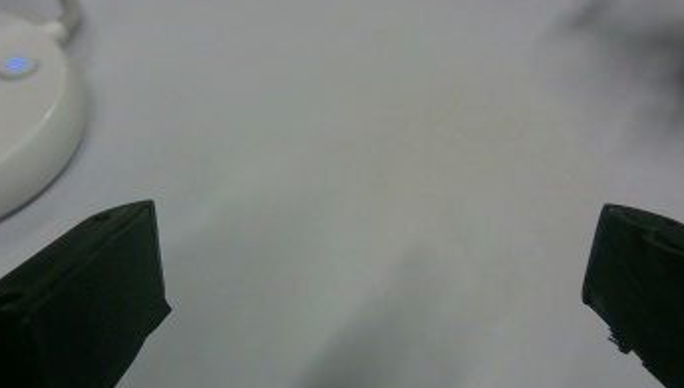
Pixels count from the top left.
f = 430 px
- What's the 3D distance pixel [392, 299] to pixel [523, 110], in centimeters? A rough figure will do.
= 15
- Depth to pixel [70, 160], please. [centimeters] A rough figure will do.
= 19
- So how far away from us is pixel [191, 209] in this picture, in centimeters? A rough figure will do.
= 19
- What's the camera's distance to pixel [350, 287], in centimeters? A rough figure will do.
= 18
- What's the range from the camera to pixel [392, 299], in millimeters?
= 180
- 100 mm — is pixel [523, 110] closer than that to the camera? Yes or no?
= No.
